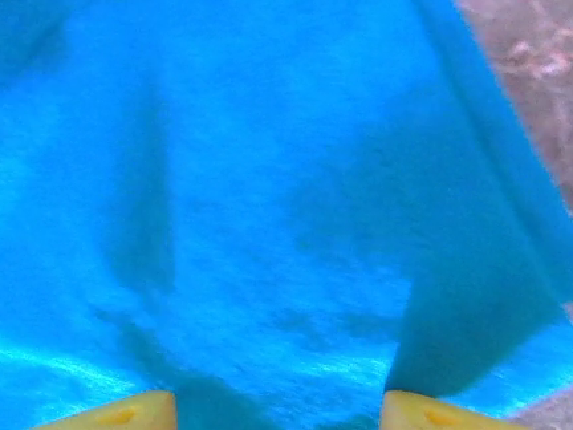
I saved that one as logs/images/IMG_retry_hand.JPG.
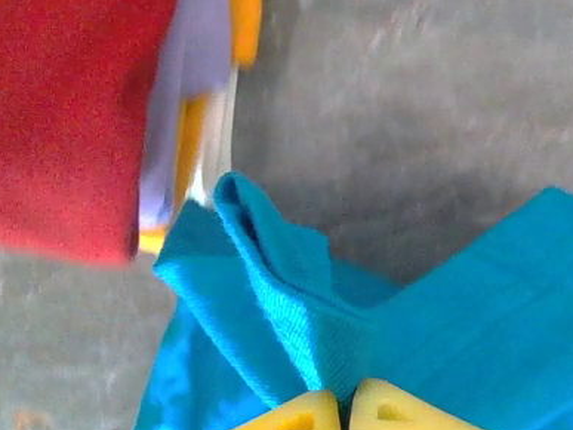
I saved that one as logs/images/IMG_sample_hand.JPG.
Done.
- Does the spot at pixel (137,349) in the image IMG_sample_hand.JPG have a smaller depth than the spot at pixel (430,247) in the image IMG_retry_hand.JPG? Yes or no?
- no
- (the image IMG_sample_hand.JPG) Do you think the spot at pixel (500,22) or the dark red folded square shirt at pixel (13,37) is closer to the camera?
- the dark red folded square shirt at pixel (13,37)
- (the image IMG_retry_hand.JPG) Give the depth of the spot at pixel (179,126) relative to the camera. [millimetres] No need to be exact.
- 82 mm
